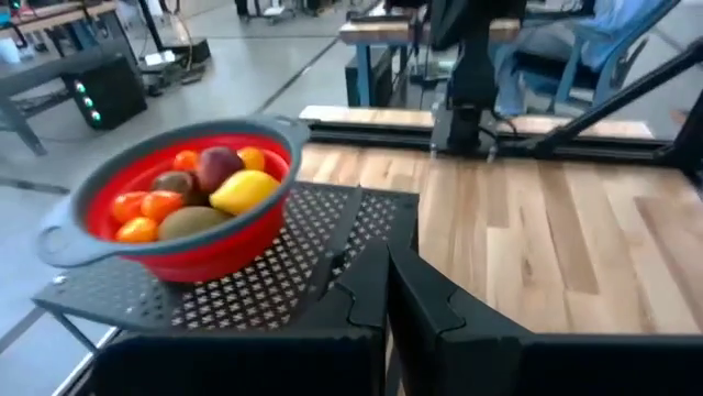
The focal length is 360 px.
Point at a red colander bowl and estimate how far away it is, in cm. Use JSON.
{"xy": [199, 257], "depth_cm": 27.1}
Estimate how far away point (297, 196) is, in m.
0.41
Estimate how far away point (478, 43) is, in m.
0.58
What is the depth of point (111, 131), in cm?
306.5
